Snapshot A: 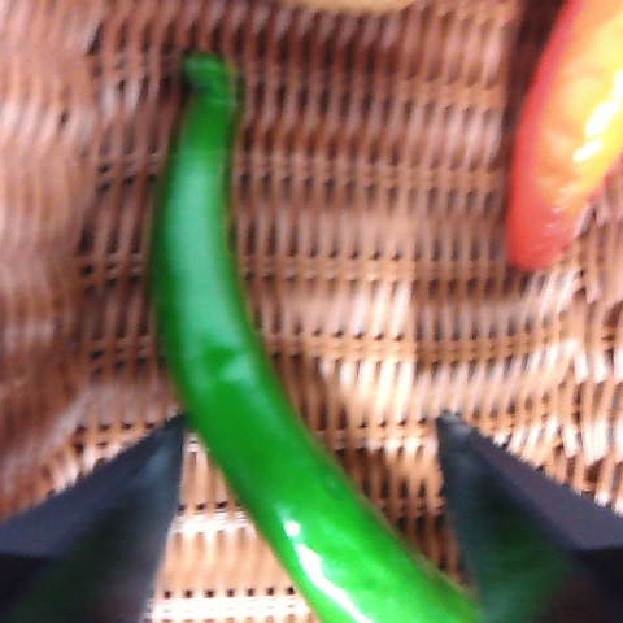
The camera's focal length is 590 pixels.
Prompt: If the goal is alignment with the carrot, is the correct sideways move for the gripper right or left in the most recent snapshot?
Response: right

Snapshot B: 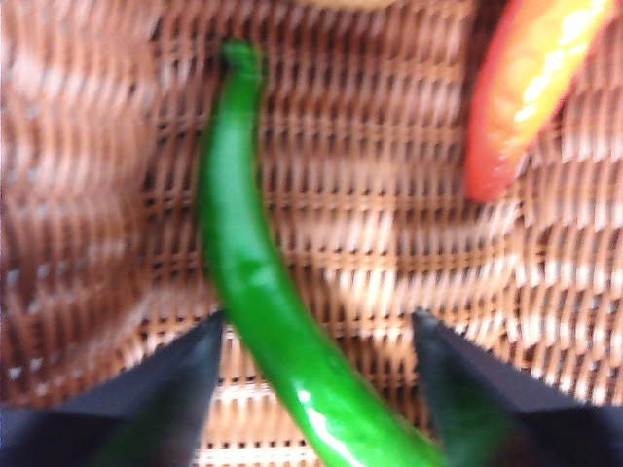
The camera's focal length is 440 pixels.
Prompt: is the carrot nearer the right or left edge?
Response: right

